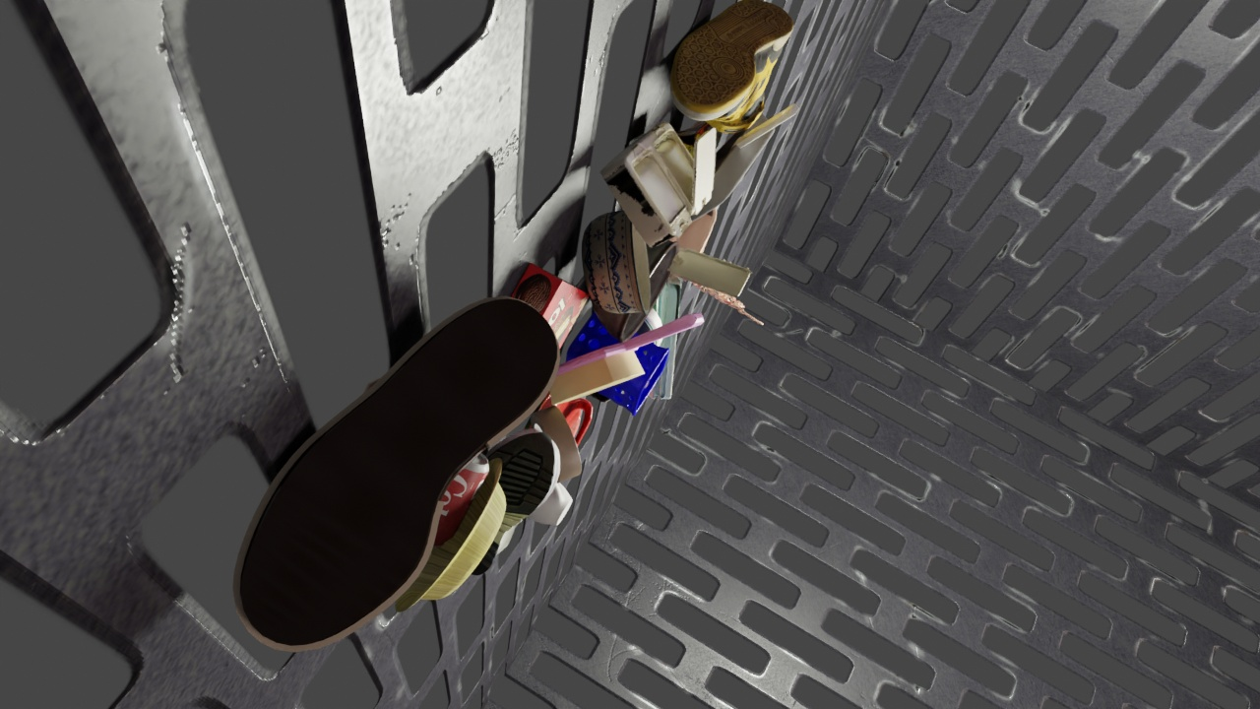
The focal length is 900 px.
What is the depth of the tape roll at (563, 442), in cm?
113.6
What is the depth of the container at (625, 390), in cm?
121.3
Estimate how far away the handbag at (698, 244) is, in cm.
129.2
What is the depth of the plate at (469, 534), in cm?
94.5
